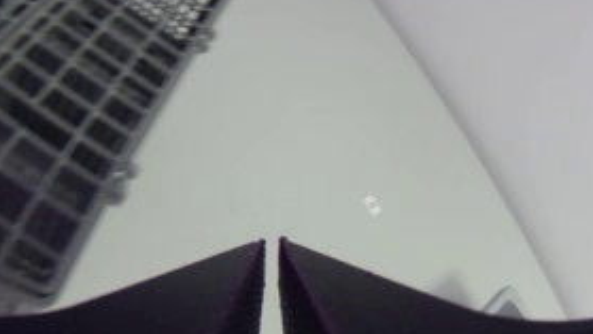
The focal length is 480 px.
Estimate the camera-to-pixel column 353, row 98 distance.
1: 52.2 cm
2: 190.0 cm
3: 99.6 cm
1

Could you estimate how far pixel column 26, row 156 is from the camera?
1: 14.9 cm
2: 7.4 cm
1

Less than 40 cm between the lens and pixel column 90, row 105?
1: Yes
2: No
1

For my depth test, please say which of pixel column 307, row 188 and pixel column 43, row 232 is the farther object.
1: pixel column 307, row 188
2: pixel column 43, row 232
1

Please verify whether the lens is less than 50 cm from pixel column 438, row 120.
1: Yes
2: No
2

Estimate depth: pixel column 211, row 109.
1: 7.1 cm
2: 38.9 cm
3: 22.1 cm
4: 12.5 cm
2

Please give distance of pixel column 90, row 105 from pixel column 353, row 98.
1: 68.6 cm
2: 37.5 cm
2

